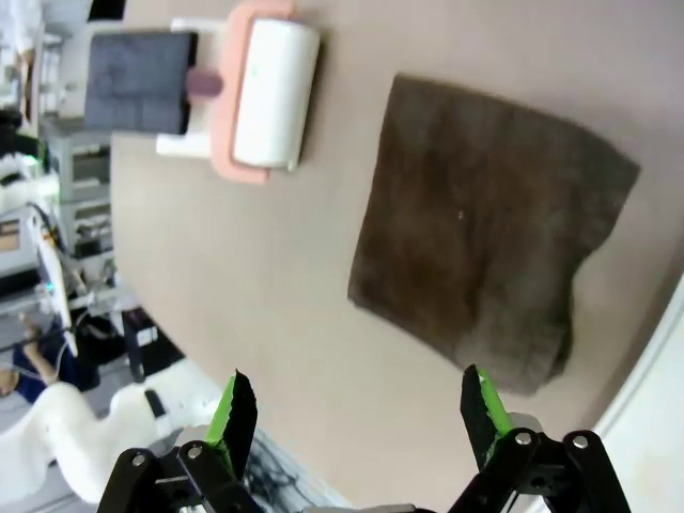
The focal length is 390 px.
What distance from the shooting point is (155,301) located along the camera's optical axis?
581 millimetres

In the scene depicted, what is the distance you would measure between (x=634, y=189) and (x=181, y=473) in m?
0.239

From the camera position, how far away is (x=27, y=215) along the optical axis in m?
2.032

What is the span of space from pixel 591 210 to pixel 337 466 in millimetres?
346

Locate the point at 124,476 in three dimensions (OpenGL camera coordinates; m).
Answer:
(-0.061, -0.059, -0.086)

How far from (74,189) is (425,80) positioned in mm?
1976

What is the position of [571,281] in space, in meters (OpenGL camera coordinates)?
(0.134, -0.010, -0.202)

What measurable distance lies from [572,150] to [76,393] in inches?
31.32

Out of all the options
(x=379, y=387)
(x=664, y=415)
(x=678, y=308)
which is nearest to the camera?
(x=678, y=308)

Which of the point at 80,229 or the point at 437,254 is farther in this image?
the point at 80,229

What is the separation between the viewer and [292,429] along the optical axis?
0.413 m

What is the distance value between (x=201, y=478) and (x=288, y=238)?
269 millimetres

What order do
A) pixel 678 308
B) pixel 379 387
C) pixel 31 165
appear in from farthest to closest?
pixel 31 165, pixel 379 387, pixel 678 308

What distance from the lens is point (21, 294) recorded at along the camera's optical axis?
3.942 meters

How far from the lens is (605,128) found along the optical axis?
0.558 ft

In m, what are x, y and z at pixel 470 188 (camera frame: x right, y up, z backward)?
(0.076, 0.045, -0.221)

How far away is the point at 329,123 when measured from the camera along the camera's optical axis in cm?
28.8

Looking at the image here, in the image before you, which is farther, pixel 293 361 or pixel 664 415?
pixel 293 361

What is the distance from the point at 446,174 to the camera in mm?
229

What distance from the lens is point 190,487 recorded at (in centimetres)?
9.3

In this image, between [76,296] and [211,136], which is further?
[76,296]

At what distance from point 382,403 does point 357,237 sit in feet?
0.466

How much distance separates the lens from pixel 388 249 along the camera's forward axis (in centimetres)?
26.8
